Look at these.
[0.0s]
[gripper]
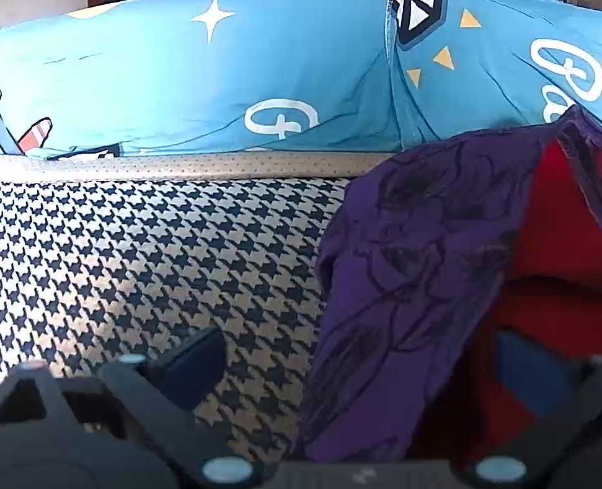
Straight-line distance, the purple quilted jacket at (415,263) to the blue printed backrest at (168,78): 0.38 metres.
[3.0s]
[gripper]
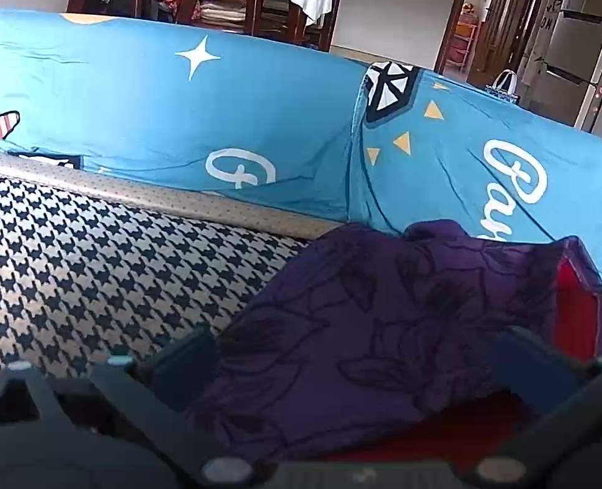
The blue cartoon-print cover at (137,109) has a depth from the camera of 0.47 metres.
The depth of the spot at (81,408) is 0.08 metres.
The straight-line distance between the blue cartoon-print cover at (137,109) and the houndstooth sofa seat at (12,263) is 0.22 metres.
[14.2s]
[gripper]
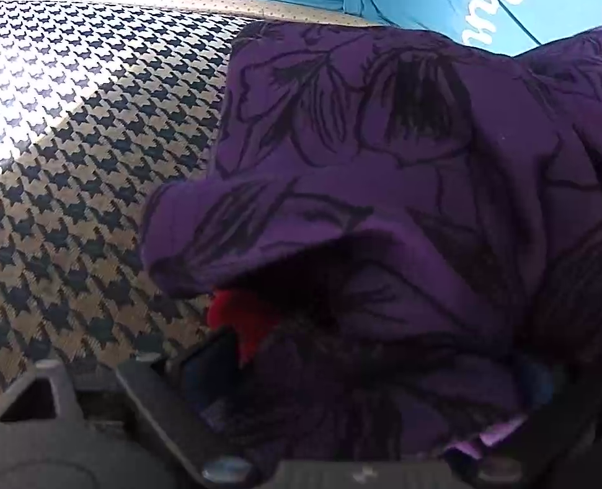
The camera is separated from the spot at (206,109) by 0.33 metres.
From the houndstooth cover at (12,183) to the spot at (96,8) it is 0.30 metres.
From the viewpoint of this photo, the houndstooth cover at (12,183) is 0.25 metres away.
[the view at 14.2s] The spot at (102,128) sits 0.30 metres from the camera.
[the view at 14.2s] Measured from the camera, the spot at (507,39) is 0.48 metres away.
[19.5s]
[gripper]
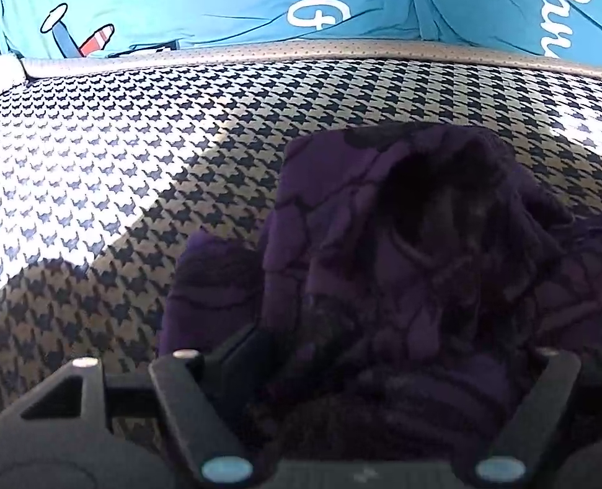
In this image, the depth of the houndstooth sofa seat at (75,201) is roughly 0.34 metres.
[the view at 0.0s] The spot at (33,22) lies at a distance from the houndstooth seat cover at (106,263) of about 0.37 metres.
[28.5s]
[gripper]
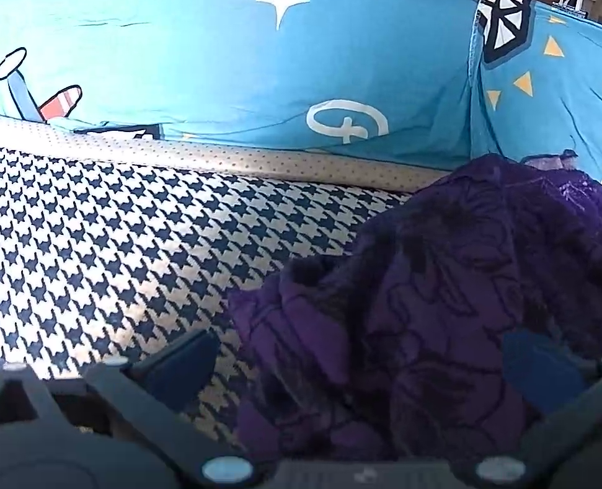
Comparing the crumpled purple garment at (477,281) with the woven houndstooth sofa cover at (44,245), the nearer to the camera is the crumpled purple garment.
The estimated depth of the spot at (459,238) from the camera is 0.23 metres.
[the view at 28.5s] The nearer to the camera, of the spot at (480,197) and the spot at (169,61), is the spot at (480,197).
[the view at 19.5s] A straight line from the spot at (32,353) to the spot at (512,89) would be 0.45 metres long.
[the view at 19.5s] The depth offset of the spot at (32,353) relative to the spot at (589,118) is -0.12 metres.
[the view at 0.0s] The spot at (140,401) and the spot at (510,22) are 0.45 metres apart.
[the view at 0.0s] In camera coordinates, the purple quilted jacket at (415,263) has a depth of 0.19 metres.
